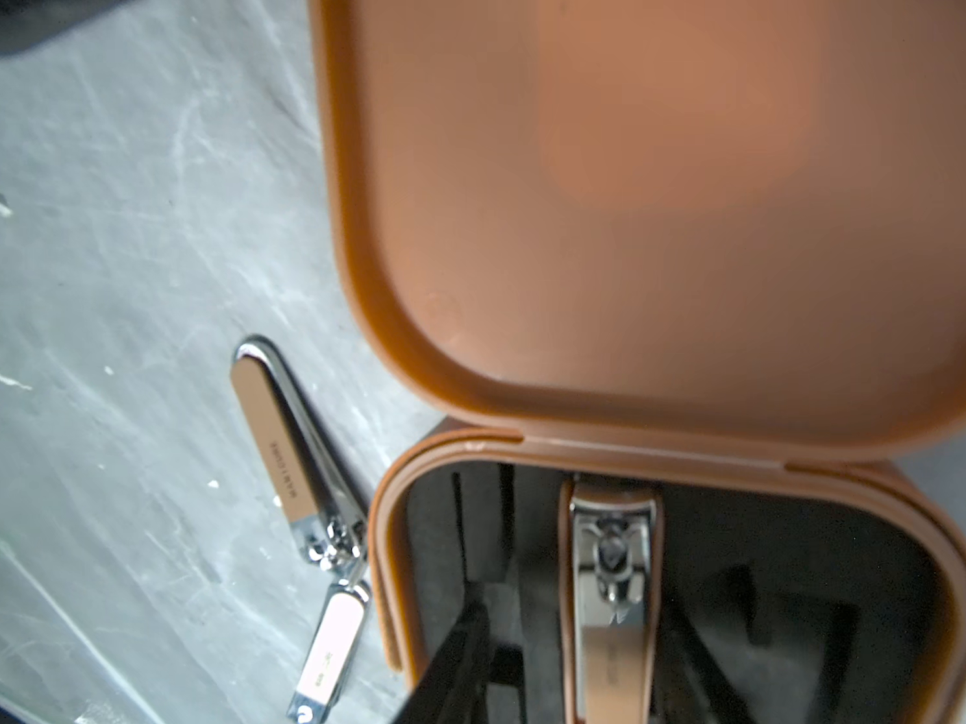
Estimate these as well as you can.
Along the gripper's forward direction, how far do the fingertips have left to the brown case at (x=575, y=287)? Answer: 1.1 cm
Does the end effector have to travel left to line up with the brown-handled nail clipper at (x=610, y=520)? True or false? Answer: False
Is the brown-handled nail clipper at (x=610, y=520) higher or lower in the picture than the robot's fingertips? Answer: Higher
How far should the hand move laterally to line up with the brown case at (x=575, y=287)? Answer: Right 0.4 cm
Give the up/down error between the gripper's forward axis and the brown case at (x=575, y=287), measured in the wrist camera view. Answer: Up 6.8 cm
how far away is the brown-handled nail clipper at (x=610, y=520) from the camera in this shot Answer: 7.8 cm
